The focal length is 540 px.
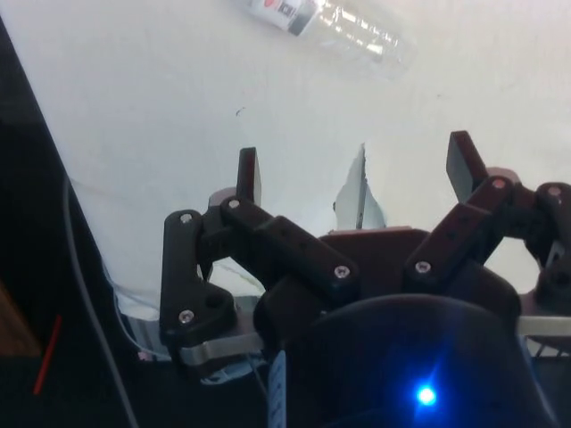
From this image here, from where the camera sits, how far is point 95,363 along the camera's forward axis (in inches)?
41.88

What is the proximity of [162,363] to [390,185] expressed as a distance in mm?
595

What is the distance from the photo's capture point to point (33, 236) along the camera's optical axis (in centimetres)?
127.2

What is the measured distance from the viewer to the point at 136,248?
79.8cm

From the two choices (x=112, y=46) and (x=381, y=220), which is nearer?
(x=112, y=46)

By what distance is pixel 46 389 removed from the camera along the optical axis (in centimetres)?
104.7

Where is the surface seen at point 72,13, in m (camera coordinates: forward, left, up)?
(0.546, 0.213, 0.209)

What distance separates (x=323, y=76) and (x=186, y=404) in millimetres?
710

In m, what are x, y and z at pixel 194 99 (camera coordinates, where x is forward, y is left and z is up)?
(0.615, 0.105, 0.140)

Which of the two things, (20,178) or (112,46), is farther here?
(20,178)

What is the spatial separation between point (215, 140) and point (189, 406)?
59.4 cm

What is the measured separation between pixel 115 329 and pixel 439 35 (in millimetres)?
758

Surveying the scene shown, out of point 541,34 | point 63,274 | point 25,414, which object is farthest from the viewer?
point 63,274

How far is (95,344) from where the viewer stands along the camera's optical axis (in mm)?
1072

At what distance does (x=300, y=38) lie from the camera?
56.3cm

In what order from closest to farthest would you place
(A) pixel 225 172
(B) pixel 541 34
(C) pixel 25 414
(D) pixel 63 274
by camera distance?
1. (B) pixel 541 34
2. (A) pixel 225 172
3. (C) pixel 25 414
4. (D) pixel 63 274

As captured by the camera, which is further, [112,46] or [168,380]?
[168,380]

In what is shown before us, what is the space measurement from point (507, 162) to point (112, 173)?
496 millimetres

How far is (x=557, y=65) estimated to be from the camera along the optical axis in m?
0.583

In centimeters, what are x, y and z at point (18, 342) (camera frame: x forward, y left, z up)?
(102.7, 50.3, -22.4)

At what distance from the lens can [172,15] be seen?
0.546m

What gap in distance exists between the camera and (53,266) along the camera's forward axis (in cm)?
119.5

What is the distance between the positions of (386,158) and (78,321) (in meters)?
0.751
